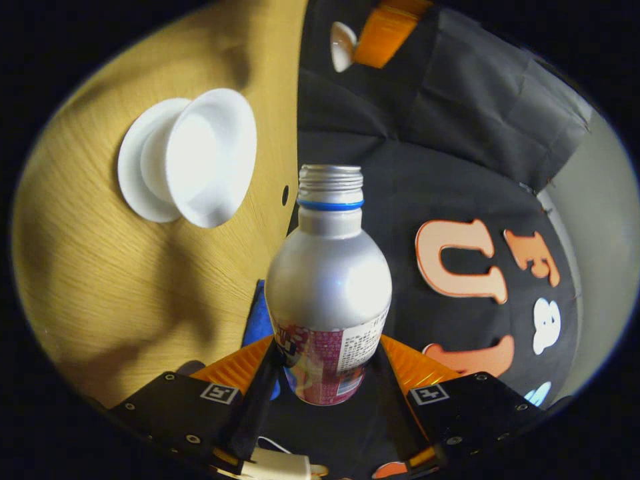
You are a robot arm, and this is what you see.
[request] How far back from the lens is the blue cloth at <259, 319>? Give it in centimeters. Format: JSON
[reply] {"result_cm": 37.5}
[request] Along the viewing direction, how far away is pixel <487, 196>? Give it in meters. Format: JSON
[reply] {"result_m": 0.755}
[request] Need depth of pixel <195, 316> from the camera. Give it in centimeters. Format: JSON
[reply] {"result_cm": 20.3}
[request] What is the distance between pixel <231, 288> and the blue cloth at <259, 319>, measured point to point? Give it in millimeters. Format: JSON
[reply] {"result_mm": 109}
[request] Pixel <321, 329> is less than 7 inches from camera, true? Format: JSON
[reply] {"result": true}
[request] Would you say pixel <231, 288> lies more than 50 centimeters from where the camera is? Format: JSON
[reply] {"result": false}
